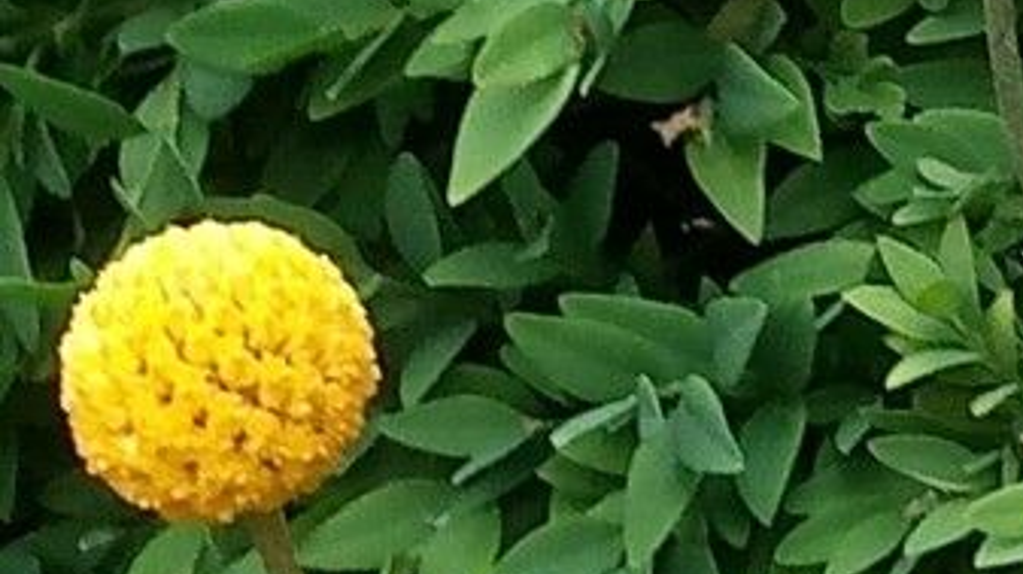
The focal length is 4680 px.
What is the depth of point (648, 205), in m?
0.599
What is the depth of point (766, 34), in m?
0.567
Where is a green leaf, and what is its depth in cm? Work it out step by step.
Pixel: (280, 22)
Opposite edges: (171, 44), (390, 1)
Size in the image = sqrt((390 - 171)**2 + (44 - 1)**2) = 223 px
Real size ~ 2.6 cm
Distance from the camera = focal length * real size / size in the image = 4680 * 2.6 / 223 = 54.6 cm
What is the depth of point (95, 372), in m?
0.425
